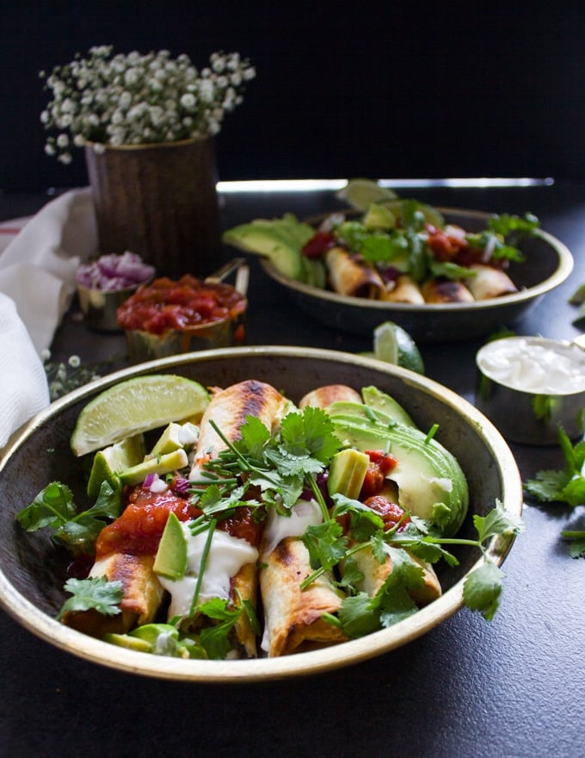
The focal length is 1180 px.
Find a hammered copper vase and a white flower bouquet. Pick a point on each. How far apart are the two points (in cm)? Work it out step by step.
Hammered copper vase: at (159, 203), depth ≈ 82.4 cm
White flower bouquet: at (138, 99), depth ≈ 80.9 cm
Offset across the image ≈ 7.0 cm
Depth offset = 82.4 - 80.9 = 1.5 cm
Total distance = sqrt(offset across the image^2 + depth offset^2) = sqrt(7.0^2 + 1.5^2) = 7.2 cm
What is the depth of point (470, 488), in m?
0.575
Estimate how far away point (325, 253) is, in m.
0.840
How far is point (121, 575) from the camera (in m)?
0.519
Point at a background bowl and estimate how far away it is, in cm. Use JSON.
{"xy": [441, 316], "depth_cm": 73.1}
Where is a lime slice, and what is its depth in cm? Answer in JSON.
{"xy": [136, 410], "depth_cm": 60.9}
